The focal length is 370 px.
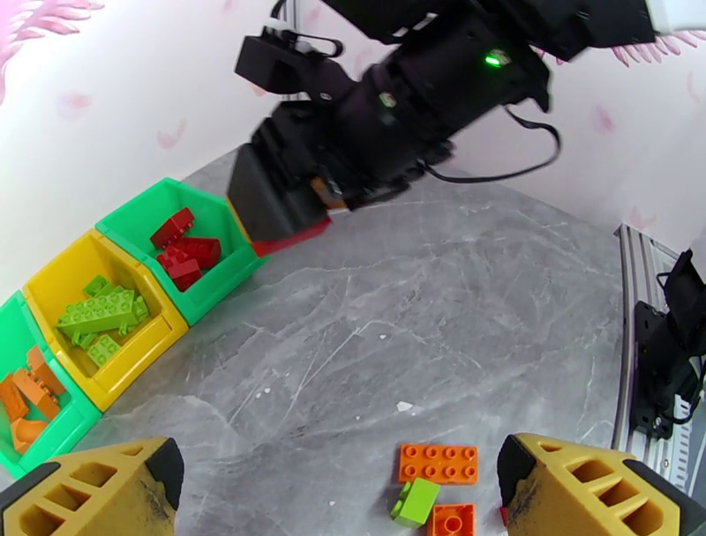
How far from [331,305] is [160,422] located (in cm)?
20.8

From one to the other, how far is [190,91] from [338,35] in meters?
0.31

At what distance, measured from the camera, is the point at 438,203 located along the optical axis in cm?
51.7

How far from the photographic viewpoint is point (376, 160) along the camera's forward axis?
0.18 meters

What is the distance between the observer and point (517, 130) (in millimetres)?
546

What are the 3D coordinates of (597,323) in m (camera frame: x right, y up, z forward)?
(0.307, -0.052, 0.357)

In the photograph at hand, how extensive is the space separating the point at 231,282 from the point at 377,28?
0.28 metres

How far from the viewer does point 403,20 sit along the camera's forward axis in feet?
0.42

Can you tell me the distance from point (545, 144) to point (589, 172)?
93 millimetres

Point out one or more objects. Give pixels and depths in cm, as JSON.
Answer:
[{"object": "orange brick", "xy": [439, 463], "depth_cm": 25.4}, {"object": "green brick", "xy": [416, 501], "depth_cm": 21.5}]

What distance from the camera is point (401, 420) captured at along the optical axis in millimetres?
292

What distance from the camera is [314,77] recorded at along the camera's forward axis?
7.51 inches

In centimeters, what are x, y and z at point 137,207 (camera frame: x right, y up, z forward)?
(-25.3, 8.9, 39.6)

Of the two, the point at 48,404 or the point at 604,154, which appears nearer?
the point at 48,404

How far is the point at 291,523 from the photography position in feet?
0.75

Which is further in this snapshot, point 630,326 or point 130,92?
point 130,92

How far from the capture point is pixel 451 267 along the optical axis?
422 millimetres

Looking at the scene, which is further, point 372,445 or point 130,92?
point 130,92
